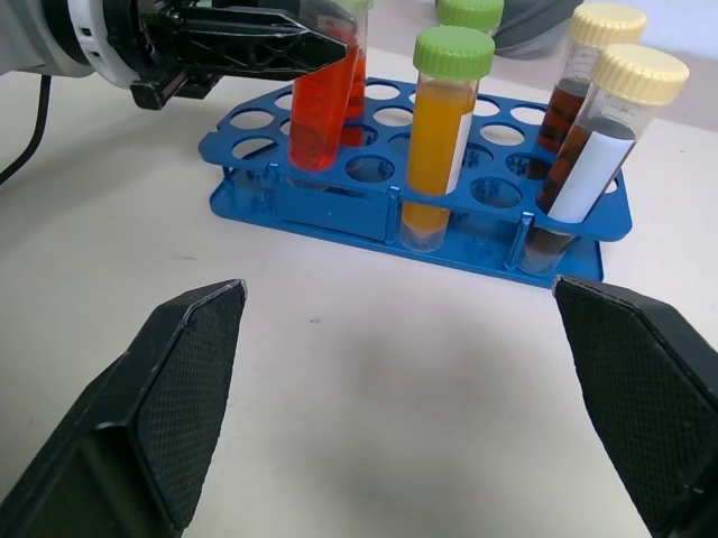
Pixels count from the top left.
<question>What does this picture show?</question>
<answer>It shows a robot gripper at a blue rack of capped tubes filled with coloured liquids, seen from between another gripper's dark fingers.</answer>
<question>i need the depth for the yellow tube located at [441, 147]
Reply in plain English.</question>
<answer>The camera is 217 millimetres from the yellow tube located at [441, 147].</answer>
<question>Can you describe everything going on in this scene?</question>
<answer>A blue rack holding capped clear tubes of coloured liquid stands on a pale tabletop. A robot gripper at the upper left is at one of the tubes with red liquid, while two dark gripper fingers frame the bottom of the view. Other tubes have green or cream-coloured caps and hold orange or dark brown liquid.</answer>
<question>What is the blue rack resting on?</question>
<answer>The blue rack is on a pale tabletop.</answer>
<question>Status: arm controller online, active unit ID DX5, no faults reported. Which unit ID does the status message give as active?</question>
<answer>DX5</answer>
